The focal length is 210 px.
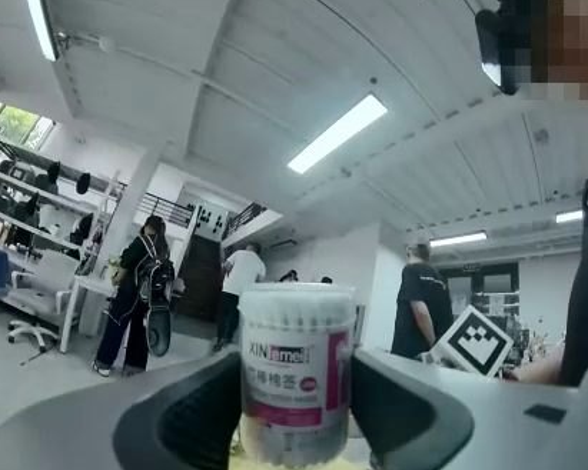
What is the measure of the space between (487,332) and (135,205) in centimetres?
333.8

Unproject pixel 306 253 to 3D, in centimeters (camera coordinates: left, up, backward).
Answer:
(-30.9, -44.6, -513.4)

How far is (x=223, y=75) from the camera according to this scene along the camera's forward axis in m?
1.784

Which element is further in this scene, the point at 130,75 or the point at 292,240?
the point at 292,240

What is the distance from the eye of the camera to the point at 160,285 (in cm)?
167.7

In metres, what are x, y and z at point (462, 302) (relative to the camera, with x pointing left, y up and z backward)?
(-3.784, -1.453, -3.968)

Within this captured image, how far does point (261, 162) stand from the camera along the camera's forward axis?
3.041 metres

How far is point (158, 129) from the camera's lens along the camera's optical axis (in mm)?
2675

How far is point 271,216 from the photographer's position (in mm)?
4578

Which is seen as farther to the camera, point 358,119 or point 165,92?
point 165,92

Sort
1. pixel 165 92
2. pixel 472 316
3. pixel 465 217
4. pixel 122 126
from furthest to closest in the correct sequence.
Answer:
pixel 465 217
pixel 122 126
pixel 165 92
pixel 472 316

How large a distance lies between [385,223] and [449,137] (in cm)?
226.1

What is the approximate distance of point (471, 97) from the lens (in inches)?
54.74

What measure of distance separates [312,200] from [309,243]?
6.438 ft

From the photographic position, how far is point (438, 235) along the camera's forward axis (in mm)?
3491

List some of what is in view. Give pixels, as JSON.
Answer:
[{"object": "cotton swab container", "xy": [295, 373]}]

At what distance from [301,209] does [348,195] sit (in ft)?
2.751

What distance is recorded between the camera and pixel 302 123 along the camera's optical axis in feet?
7.300
